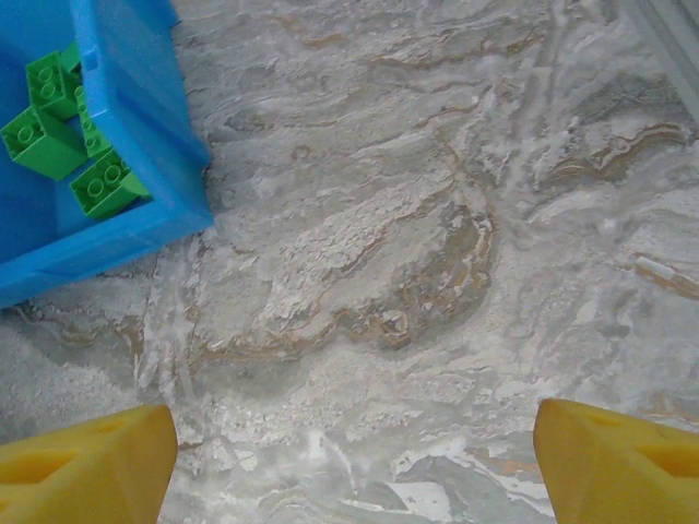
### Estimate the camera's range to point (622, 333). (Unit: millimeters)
It's roughly 235 mm from the lens.

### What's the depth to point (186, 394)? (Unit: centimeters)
Maybe 28.4 cm.

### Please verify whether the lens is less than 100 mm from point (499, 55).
no

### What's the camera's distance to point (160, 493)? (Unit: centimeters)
It's 8.8 cm away.

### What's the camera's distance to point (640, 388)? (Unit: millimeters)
The camera is 228 mm from point (640, 388).

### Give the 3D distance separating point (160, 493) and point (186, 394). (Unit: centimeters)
Straight line: 21.3 cm.

